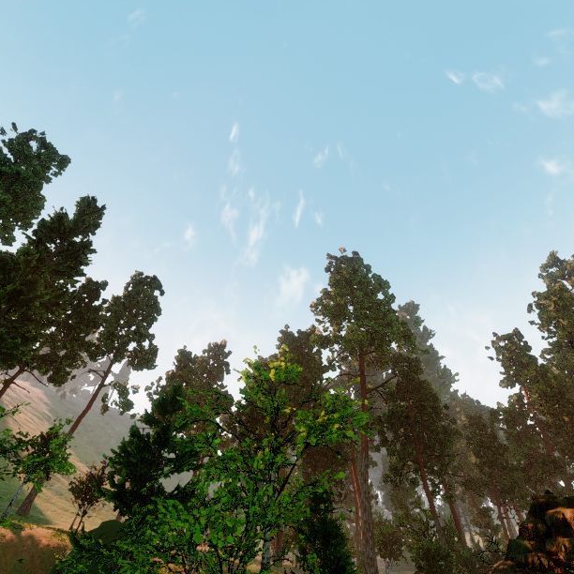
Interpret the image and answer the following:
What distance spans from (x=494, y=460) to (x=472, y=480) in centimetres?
490

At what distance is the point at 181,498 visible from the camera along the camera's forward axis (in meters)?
20.5

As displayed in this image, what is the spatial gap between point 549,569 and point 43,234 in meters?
46.1

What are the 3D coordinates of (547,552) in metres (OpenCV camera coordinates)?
(8.29, 8.45, 9.56)

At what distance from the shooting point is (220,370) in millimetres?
55597

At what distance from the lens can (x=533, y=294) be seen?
58.3 meters

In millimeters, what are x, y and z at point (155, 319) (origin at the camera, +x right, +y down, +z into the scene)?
(-19538, 4828, 45093)

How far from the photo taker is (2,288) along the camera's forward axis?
29.5m

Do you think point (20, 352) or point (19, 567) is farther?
point (20, 352)

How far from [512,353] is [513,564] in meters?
55.3

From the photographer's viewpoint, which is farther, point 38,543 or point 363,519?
point 363,519

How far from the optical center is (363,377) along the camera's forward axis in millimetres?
51263

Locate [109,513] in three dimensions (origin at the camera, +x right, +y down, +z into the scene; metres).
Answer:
(-26.76, 34.20, 46.41)

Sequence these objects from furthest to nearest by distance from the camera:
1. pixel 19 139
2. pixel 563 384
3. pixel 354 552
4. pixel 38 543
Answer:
pixel 354 552
pixel 563 384
pixel 19 139
pixel 38 543

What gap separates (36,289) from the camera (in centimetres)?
2932

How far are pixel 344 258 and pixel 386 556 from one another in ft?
164

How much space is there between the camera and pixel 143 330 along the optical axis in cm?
4086

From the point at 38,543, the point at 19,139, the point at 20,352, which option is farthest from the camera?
the point at 19,139

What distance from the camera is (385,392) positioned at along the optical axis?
5024 cm

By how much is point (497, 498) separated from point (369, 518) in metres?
22.4

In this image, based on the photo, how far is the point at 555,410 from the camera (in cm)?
4485

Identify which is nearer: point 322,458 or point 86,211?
point 86,211

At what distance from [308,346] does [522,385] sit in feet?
125
